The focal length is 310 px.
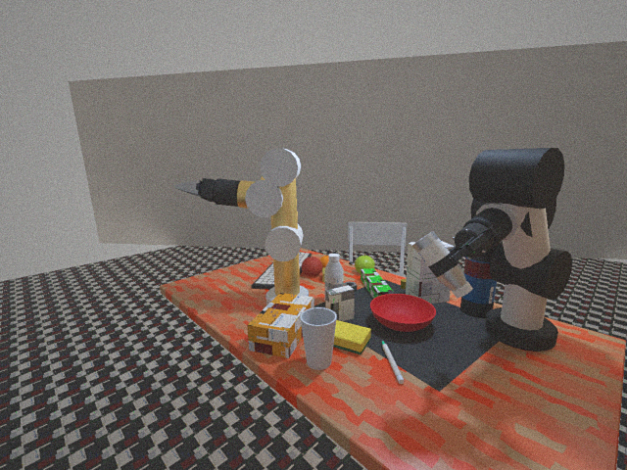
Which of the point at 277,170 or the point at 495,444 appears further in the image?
the point at 277,170

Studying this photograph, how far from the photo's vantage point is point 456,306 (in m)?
0.838

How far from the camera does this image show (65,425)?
5.172 feet

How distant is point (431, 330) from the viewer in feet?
2.386

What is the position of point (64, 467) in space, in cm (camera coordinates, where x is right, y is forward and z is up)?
(-110.8, 135.8, -103.4)

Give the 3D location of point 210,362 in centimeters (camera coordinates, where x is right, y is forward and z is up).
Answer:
(-69.1, 204.4, -85.5)

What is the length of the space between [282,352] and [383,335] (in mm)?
240

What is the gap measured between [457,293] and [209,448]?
4.894 feet

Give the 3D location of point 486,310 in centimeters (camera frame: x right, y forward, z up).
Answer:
(43.7, 77.2, -19.2)

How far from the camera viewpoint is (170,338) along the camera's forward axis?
91.97 inches

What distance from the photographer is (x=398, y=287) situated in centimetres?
97.2

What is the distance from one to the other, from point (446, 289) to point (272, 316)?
1.631 ft

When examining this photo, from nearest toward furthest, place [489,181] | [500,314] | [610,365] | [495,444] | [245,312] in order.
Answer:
1. [495,444]
2. [489,181]
3. [610,365]
4. [500,314]
5. [245,312]

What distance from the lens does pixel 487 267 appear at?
744 mm

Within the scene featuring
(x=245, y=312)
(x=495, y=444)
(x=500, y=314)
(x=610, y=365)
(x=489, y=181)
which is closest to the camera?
(x=495, y=444)

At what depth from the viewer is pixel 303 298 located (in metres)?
0.767

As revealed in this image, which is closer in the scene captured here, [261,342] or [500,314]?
[261,342]

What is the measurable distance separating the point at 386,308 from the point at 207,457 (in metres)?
1.213

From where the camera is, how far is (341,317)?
76.9cm

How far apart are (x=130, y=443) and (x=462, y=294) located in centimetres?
174.2

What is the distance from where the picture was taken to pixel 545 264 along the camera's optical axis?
1.966 ft

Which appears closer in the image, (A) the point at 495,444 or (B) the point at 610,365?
(A) the point at 495,444

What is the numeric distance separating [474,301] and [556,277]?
0.649 ft
